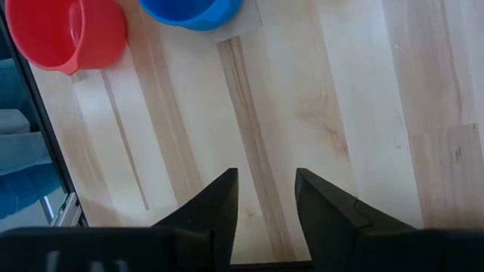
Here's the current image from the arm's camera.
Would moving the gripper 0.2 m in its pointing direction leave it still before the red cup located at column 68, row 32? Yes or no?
No
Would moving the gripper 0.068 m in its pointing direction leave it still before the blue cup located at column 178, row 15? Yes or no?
Yes
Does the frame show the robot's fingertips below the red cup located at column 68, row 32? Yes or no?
Yes
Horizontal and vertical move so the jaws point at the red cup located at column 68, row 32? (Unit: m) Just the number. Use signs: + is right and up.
(-0.182, +0.068)
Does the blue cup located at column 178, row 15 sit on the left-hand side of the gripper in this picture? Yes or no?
Yes
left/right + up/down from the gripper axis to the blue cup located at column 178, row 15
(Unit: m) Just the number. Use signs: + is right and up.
(-0.063, +0.078)
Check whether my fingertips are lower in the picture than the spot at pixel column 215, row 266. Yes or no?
No
